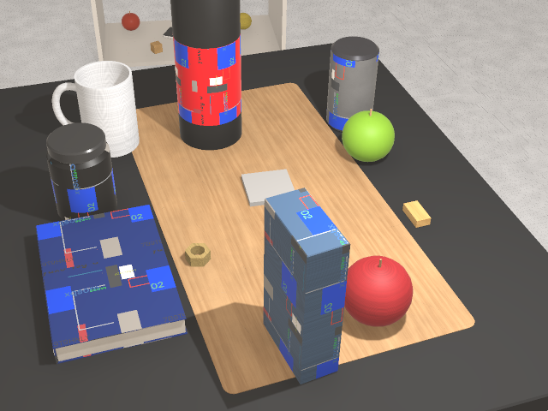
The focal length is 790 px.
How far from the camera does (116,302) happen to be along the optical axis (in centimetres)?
82.6

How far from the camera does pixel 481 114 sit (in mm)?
2320

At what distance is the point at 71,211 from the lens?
3.077 ft

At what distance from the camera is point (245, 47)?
8.524 feet

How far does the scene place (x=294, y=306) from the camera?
0.728 meters

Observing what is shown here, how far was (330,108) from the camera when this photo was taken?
1.117 metres

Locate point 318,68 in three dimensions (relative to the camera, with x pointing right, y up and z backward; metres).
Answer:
(0.073, 0.221, -1.272)

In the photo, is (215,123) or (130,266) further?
(215,123)

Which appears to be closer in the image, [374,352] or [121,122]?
[374,352]

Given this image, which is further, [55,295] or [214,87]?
[214,87]

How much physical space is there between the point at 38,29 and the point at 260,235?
6.676 ft

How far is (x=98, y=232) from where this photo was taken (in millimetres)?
914

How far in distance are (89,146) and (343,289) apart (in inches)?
14.22

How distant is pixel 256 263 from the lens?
909mm

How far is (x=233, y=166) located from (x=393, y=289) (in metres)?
0.346

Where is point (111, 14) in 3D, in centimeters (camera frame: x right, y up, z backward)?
(-57.9, 67.9, -280.5)

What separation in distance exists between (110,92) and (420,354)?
50.8cm
